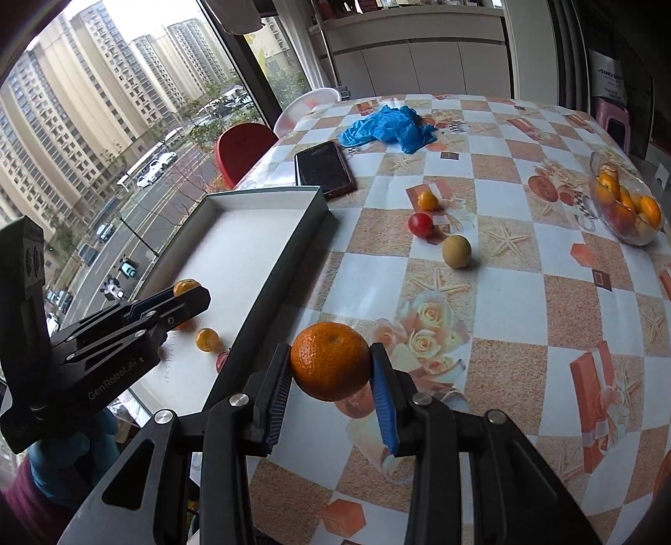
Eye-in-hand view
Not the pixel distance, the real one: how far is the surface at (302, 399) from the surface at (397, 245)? The surface at (302, 399) and the surface at (397, 245) are 16.0 centimetres apart.
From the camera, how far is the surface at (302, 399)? The range from the camera to the surface at (302, 399) is 18.3 centimetres.
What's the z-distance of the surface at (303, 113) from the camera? The camera is separated from the surface at (303, 113) by 117.6 centimetres.
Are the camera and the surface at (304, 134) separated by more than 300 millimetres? Yep.
